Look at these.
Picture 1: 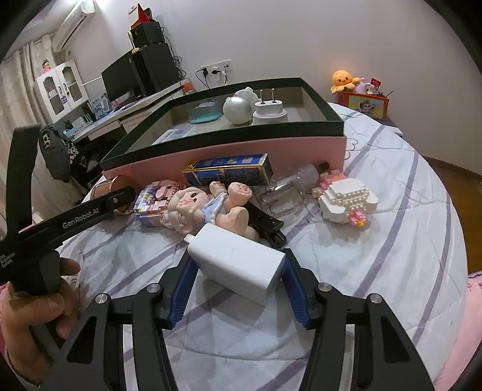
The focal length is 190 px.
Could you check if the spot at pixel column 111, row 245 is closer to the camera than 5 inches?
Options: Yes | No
No
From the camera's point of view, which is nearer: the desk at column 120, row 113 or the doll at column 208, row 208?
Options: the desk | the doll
the doll
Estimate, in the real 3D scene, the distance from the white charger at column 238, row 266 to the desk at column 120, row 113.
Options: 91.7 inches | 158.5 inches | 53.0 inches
53.0 inches
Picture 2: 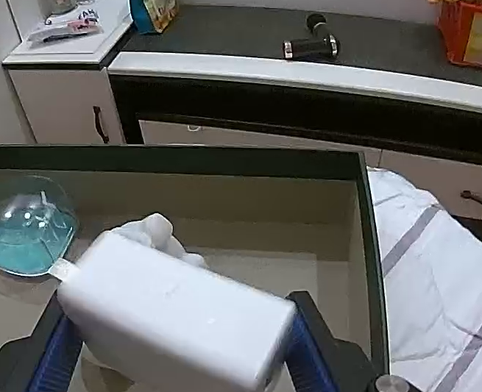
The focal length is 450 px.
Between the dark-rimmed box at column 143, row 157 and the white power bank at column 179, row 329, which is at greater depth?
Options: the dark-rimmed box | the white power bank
the dark-rimmed box
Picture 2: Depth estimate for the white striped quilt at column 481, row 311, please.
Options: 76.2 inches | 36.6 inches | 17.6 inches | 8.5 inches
8.5 inches
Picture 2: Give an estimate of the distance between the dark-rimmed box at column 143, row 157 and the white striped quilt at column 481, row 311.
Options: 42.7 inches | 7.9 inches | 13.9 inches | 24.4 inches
7.9 inches
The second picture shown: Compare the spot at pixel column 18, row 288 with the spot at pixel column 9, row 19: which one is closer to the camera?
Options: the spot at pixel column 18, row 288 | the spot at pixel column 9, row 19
the spot at pixel column 18, row 288
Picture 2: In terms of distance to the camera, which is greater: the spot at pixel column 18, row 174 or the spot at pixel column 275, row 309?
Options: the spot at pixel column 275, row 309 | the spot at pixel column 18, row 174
the spot at pixel column 18, row 174
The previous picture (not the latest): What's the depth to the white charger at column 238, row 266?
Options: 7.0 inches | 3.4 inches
3.4 inches
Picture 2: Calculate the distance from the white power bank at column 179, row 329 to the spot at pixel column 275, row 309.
0.8 inches.
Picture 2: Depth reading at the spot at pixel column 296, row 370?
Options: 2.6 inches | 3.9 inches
3.9 inches
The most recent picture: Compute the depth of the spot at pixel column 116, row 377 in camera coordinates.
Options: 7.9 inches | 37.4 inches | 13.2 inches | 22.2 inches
7.9 inches
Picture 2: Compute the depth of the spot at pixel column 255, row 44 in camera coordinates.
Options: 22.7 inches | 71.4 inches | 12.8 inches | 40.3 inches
40.3 inches
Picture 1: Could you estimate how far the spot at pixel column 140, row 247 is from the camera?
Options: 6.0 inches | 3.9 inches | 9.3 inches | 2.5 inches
6.0 inches
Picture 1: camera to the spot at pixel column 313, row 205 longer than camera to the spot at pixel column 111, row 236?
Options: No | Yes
No
